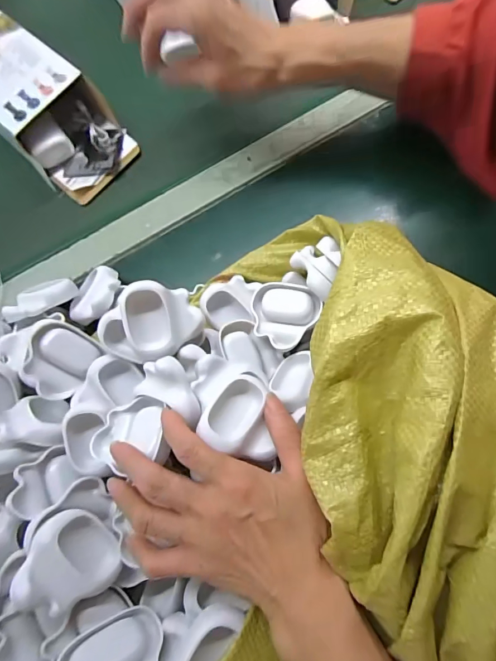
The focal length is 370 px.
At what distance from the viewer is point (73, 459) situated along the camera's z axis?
30.8 cm

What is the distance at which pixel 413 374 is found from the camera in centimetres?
19.1

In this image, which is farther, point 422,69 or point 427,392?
point 422,69

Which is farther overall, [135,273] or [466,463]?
[135,273]

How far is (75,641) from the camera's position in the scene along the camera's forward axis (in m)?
0.24

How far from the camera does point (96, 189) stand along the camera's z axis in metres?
0.46

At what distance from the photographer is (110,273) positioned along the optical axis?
396mm

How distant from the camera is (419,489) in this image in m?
0.16

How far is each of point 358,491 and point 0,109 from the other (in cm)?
50.7

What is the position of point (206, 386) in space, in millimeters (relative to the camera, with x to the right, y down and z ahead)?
(-27, 50, 292)

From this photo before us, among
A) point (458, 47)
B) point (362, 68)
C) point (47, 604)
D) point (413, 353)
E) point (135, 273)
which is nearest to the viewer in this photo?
point (413, 353)

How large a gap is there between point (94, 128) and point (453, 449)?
1.617 ft

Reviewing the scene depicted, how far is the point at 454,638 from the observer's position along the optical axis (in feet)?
0.50

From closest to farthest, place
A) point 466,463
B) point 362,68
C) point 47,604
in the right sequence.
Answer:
point 466,463, point 47,604, point 362,68

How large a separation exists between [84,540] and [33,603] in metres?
0.04

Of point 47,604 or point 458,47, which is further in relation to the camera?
point 458,47

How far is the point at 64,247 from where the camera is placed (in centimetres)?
45.0

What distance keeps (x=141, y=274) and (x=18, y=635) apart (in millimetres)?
320

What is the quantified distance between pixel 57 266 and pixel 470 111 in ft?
1.40

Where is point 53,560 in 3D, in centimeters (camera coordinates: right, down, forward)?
(-12.3, 15.5, 24.4)

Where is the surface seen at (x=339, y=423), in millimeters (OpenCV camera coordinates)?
(57, 58, 205)

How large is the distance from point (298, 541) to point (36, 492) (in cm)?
20.8

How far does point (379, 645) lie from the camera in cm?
17.7
